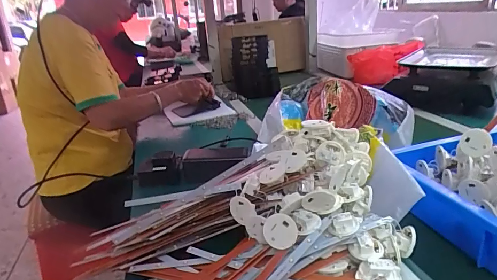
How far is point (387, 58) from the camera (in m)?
1.234
